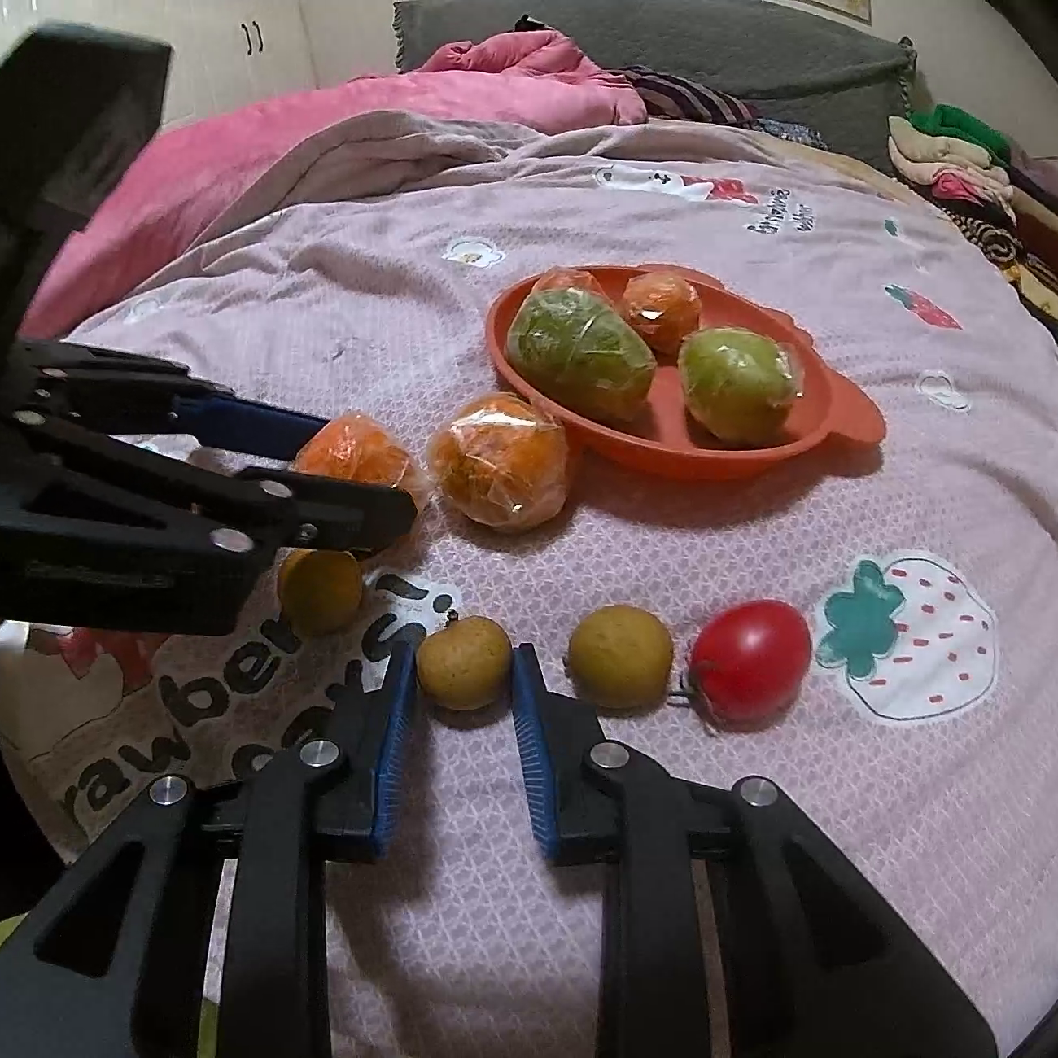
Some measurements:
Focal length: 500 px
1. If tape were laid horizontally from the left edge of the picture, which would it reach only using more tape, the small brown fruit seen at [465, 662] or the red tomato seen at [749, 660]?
the red tomato
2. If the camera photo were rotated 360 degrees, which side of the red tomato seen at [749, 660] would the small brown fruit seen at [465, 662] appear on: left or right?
left
